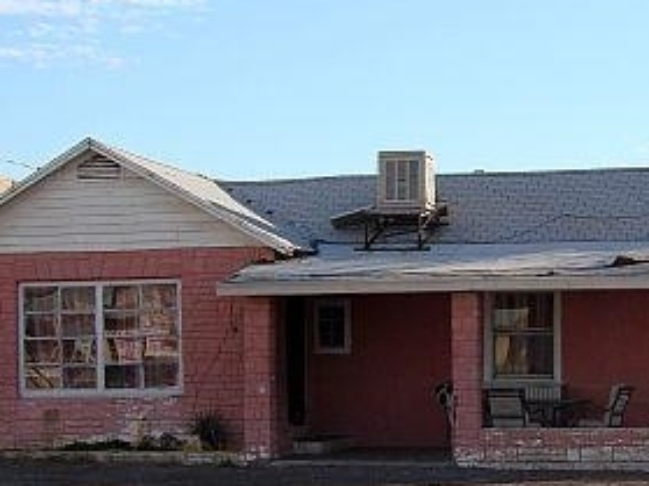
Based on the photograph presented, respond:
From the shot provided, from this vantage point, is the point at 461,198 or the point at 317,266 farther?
the point at 461,198

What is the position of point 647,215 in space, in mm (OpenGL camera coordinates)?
(4707, 422, -21788)

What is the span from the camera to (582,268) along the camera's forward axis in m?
18.4

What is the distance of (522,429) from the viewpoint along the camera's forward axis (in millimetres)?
18586

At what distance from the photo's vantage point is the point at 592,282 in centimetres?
1802

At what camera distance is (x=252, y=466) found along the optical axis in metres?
19.4

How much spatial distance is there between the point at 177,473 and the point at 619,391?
18.9ft

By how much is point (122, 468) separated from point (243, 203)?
5.92 m

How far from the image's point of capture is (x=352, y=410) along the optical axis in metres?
22.0

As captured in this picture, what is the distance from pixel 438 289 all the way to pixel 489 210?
4534 millimetres

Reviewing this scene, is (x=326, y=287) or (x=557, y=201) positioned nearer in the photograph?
(x=326, y=287)

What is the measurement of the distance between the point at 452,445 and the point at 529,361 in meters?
2.04

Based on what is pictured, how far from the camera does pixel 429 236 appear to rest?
2211 cm

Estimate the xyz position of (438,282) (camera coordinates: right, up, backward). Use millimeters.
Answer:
(1395, -482, -18517)

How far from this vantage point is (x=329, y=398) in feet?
72.2

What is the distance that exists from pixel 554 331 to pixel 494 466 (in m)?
2.88

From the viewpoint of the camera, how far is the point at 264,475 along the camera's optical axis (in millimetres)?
18340

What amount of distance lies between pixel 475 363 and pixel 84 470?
506cm

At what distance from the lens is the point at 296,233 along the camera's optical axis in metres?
22.5

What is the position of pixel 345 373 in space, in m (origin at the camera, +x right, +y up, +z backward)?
(0.30, -1.90, -22.02)
